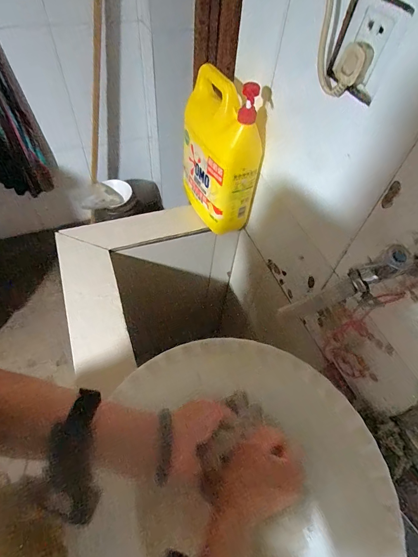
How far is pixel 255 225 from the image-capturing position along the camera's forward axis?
82.9cm

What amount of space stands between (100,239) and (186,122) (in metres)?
0.34

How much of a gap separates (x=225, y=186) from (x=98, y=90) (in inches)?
39.98

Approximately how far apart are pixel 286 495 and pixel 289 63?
2.242 ft

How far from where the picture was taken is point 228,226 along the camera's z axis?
0.80 metres

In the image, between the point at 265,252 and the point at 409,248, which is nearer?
the point at 409,248

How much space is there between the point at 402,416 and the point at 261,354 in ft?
0.82

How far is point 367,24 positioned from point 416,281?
0.32m

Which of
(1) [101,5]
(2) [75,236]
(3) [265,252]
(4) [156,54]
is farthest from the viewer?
(4) [156,54]

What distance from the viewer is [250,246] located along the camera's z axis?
2.938ft

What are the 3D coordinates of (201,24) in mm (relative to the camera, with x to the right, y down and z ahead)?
(-30, -991, 1245)

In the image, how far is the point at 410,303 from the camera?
416 millimetres

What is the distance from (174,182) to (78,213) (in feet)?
2.10

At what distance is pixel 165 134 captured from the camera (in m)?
1.60

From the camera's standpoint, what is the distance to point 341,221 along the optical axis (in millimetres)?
531

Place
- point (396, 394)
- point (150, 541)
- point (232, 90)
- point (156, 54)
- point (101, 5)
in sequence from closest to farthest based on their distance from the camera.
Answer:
point (150, 541)
point (396, 394)
point (232, 90)
point (101, 5)
point (156, 54)

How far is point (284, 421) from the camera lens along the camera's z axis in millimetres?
469

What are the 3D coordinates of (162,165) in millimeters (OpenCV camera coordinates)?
(-253, -619, 1749)

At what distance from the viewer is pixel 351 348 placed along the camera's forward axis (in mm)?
557

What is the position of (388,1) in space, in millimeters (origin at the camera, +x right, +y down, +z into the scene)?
(204, -315, 362)

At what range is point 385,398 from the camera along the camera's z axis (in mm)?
505

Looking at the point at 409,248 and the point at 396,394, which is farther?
the point at 396,394

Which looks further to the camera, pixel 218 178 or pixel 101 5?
pixel 101 5
